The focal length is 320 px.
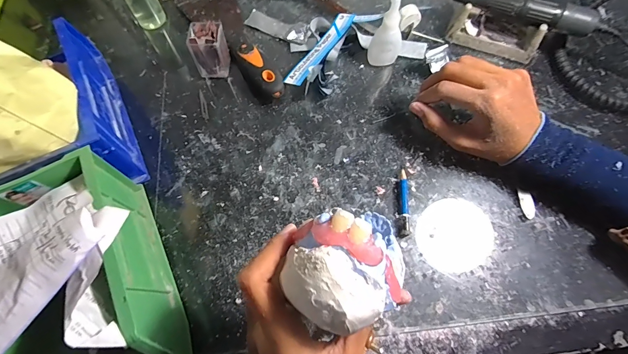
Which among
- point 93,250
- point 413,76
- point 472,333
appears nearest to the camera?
point 93,250

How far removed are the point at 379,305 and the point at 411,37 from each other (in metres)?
0.339

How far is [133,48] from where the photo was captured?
0.503 meters

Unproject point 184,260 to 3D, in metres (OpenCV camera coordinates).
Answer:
(-0.120, 0.077, 0.290)

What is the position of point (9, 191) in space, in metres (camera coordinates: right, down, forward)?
(-0.232, 0.011, 0.234)

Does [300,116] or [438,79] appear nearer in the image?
[438,79]

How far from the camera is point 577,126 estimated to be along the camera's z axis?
347 mm

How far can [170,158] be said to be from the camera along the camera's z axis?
331 mm

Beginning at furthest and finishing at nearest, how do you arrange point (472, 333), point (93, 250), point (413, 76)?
point (413, 76)
point (472, 333)
point (93, 250)

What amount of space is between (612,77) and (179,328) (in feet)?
1.699

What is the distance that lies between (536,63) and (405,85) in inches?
6.29

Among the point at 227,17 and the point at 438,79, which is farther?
the point at 227,17

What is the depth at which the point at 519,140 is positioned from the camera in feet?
0.916

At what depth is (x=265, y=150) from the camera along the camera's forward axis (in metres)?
0.334

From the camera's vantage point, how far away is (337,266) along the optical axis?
0.491ft

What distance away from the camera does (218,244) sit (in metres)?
0.298

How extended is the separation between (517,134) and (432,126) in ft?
0.227

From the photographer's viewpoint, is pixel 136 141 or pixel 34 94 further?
pixel 136 141

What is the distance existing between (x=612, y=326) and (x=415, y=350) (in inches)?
6.57

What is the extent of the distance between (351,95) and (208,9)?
0.735 feet

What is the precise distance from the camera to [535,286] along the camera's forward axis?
28.3cm

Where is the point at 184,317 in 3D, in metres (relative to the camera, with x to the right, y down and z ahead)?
(-0.110, 0.119, 0.267)

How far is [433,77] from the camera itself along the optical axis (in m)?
0.299
